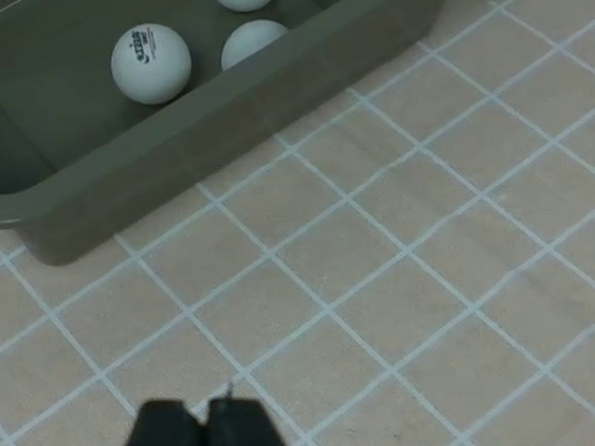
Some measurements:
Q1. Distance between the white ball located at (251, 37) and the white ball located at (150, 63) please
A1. 5.2 centimeters

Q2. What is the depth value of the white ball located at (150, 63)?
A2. 53.1 centimeters

